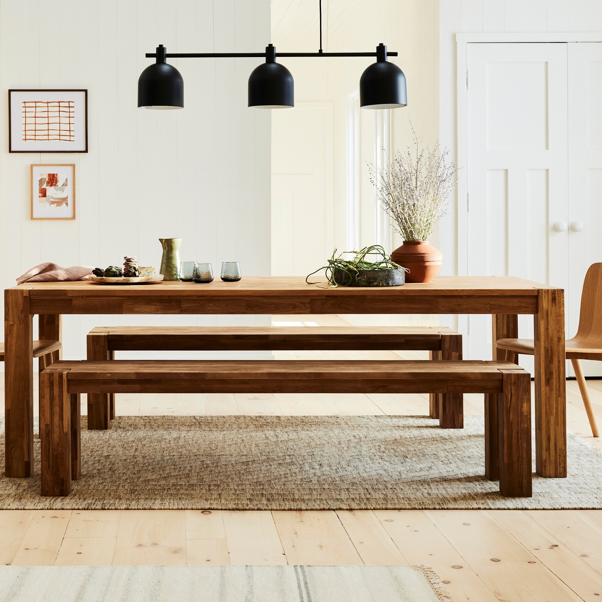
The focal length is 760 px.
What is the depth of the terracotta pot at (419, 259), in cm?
295.9
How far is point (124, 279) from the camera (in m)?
2.88
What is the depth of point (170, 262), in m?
3.07
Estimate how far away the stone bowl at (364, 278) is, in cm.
272.5
